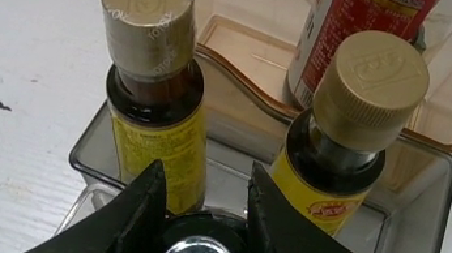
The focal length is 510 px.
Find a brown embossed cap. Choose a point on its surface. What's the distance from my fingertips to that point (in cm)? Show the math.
Where the fingertips would meet: at (206, 175), depth ≈ 14.9 cm
Brown embossed cap: at (376, 78), depth ≈ 14.3 cm
Forward = object depth - fingertip depth = 14.3 - 14.9 = -0.6 cm
Right of the fingertips ≈ 4.8 cm
Down from the fingertips ≈ -2.8 cm
Total distance = sqrt(forward^2 + right^2 + down^2) = sqrt((-0.6)^2 + 4.8^2 + (-2.8)^2) = 5.6 cm
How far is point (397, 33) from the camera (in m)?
0.206
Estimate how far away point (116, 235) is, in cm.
9.1
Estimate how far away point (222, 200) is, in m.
0.286
